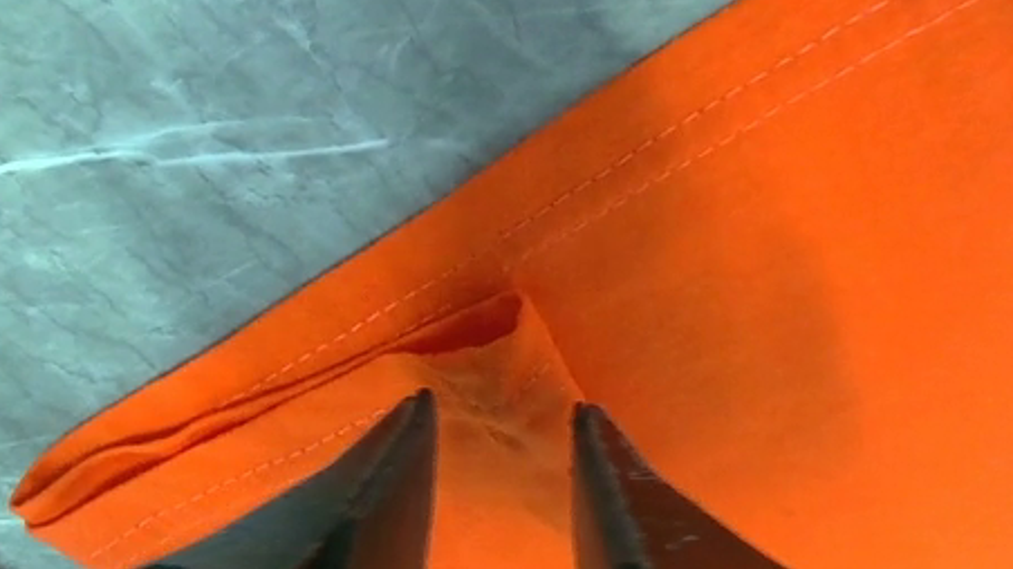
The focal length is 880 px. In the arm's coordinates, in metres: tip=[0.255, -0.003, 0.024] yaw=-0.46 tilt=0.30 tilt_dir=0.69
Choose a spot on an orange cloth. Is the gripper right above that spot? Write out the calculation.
Orange cloth: at (890, 254)
Spot straight below the gripper: (497, 377)
Error right in the image ≈ 0.070 m
Error up in the image ≈ 0.020 m
Image right, in the arm's axes = (cos(yaw), sin(yaw)) = (cos(-0.46), sin(-0.46)) = (0.896, -0.444)
Image up, in the arm's axes = (-sin(yaw), cos(yaw)) = (0.444, 0.896)
Move = error right × image right + error up × image up = 0.070 × (0.896, -0.444) + 0.020 × (0.444, 0.896) = (0.072, -0.013) m
Target = tip + move = (0.255, -0.003) + (0.072, -0.013) = (0.327, -0.016) m
Distance to move = √(0.072² + (-0.013)²) = 0.073 m
Lined up (within 0.02 m)? 0.073 ≥ 0.02, so no
